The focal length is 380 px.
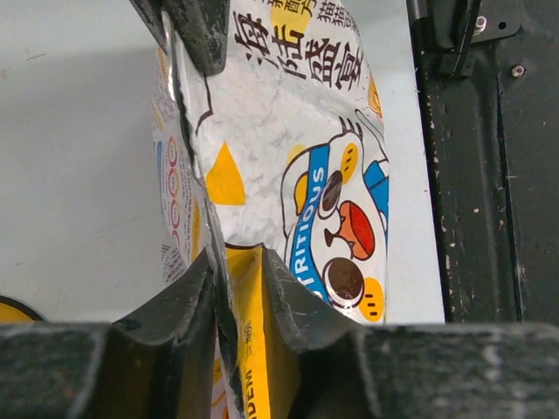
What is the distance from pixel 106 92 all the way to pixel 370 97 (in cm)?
29.4

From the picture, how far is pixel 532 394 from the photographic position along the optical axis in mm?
32

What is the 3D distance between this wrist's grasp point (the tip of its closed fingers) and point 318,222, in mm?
55

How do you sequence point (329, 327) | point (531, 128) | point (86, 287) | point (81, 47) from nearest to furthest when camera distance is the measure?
point (329, 327) → point (531, 128) → point (81, 47) → point (86, 287)

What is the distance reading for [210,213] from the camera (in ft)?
0.38

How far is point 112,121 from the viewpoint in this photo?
0.39m

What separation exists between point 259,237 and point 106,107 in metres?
0.33

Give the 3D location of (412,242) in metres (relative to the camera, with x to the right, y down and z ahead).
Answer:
(0.130, 0.032, 0.381)

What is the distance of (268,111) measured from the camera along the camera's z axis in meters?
0.15

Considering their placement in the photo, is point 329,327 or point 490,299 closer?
point 329,327

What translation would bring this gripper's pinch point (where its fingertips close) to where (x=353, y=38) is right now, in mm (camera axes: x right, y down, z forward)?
(54, -109, 55)

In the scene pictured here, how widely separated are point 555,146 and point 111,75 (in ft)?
1.43

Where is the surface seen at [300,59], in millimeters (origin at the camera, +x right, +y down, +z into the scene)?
(10, -70, 178)

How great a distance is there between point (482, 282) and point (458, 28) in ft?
0.78

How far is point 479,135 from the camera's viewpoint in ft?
1.19

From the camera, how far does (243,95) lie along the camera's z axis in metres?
0.14

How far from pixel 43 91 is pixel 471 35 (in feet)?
1.42

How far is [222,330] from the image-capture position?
0.392 ft

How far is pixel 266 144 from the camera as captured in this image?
147 millimetres

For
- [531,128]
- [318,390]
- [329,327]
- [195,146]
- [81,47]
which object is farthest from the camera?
[81,47]

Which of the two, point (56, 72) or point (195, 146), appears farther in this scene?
point (56, 72)

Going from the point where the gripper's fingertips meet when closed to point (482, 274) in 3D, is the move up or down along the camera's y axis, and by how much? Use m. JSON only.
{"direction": "down", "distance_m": 0.045}

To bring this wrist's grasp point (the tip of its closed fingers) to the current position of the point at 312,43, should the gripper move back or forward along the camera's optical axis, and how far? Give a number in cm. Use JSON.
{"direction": "forward", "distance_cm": 3.3}

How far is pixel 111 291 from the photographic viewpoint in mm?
414

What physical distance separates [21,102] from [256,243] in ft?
1.33

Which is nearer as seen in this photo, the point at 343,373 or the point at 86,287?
the point at 343,373

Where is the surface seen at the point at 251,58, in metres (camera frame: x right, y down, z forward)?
(-0.011, -0.058, 0.145)
